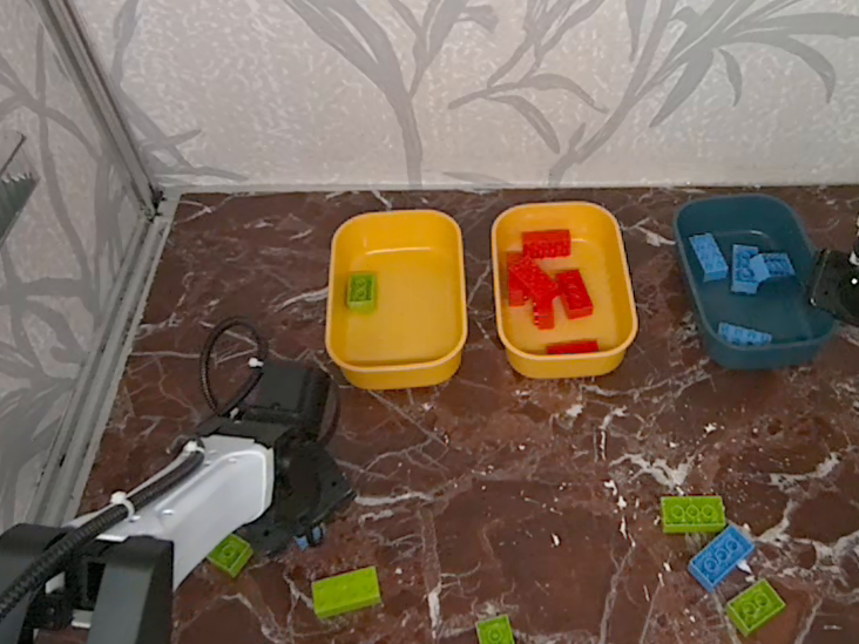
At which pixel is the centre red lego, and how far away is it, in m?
(521, 271), 1.072 m
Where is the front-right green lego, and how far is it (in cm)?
(755, 607), 85.0 cm
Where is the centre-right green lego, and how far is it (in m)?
(680, 514), 0.908 m
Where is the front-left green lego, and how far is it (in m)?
(358, 589), 0.861 m
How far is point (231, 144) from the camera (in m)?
1.21
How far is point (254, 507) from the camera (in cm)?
64.4
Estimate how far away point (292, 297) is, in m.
1.11
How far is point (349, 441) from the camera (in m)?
0.98
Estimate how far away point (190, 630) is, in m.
0.85
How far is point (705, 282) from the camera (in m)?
1.13
